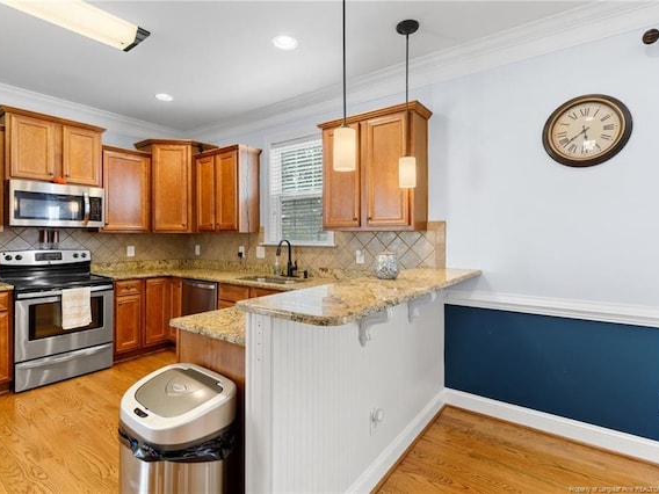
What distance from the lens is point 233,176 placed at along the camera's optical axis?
3.99 meters

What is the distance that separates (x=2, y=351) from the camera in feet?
9.61

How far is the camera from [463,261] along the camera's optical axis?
2810 millimetres

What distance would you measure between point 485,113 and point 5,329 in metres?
4.22

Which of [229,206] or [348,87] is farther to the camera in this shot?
[229,206]

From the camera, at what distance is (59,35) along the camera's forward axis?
2506mm

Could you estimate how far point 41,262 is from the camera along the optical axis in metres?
3.51

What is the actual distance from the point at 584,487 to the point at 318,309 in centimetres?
189

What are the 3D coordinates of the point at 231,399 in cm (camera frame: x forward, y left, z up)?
(144, 39, -61)

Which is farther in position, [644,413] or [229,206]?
[229,206]

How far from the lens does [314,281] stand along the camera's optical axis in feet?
11.4

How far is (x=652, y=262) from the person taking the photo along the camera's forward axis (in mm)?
2167

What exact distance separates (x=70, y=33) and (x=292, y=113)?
197cm

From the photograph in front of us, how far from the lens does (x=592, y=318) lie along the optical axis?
2338mm

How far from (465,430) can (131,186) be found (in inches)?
161

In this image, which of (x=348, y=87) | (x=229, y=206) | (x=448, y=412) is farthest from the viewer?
(x=229, y=206)

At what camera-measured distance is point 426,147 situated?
9.67ft

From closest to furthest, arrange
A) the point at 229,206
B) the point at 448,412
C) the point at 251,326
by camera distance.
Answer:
1. the point at 251,326
2. the point at 448,412
3. the point at 229,206

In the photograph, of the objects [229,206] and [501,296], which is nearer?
[501,296]

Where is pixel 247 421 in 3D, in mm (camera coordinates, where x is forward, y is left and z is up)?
(1394, 318, -678)

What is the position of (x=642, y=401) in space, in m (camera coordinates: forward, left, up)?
(2.21, -1.88, -0.93)

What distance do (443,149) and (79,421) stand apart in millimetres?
3383

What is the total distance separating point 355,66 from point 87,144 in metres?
2.80
